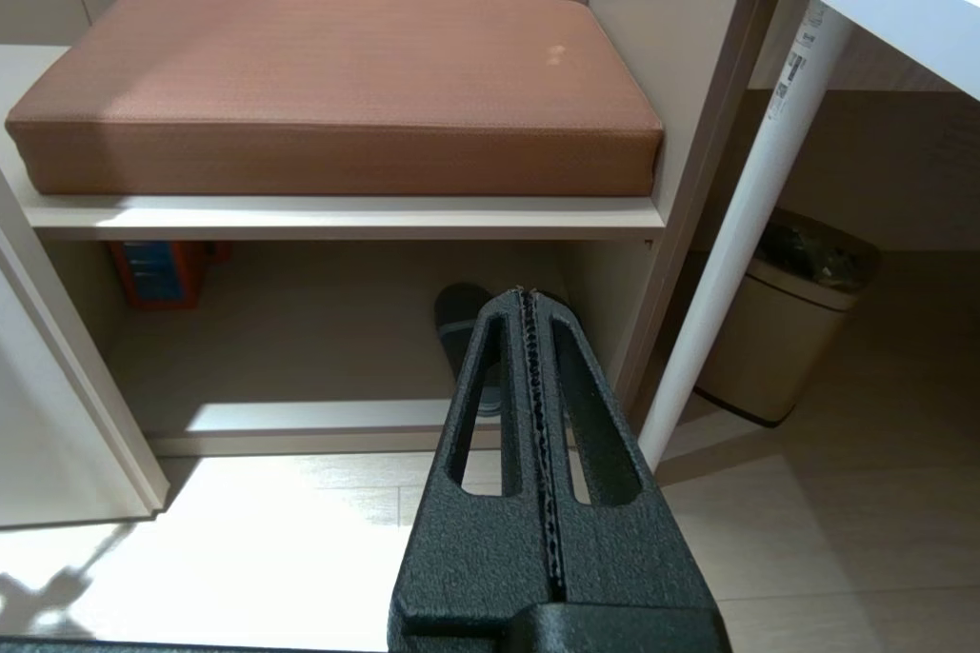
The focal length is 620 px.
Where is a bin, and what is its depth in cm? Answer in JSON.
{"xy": [810, 272], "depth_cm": 83.6}
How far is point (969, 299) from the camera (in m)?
1.246
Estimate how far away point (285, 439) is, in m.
0.917
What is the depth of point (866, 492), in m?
0.932
